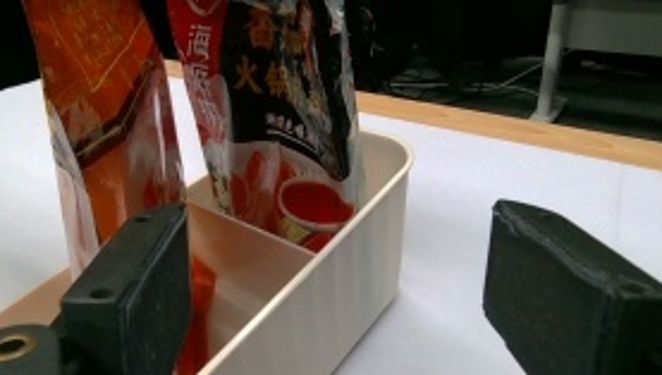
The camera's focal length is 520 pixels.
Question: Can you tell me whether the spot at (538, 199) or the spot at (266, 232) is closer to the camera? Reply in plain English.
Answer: Measured from the camera, the closer of the spot at (538, 199) and the spot at (266, 232) is the spot at (266, 232).

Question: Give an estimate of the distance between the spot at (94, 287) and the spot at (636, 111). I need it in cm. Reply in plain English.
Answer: Between the spot at (94, 287) and the spot at (636, 111), the distance is 199.9 centimetres.

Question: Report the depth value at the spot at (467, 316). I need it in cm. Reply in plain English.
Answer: The z-distance from the camera to the spot at (467, 316) is 28.5 centimetres.

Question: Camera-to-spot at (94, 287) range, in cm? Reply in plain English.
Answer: Measured from the camera, the spot at (94, 287) is 6.6 centimetres away.

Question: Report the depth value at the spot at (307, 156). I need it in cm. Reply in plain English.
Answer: From where the picture was taken, the spot at (307, 156) is about 23.7 centimetres away.

